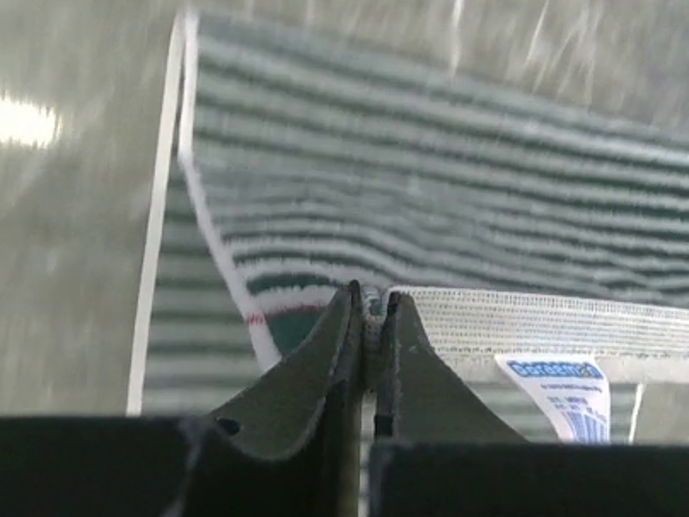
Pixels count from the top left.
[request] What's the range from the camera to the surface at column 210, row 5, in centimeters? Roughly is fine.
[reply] Roughly 32 centimeters.
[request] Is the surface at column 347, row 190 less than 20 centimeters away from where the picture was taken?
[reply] No.
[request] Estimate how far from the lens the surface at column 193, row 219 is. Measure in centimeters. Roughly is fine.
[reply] Roughly 33 centimeters.
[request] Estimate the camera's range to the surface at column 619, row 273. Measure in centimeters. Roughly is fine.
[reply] Roughly 46 centimeters.
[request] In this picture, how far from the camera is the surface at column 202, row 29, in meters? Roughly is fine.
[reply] Roughly 0.32 meters.
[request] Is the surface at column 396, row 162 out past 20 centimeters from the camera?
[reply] Yes.
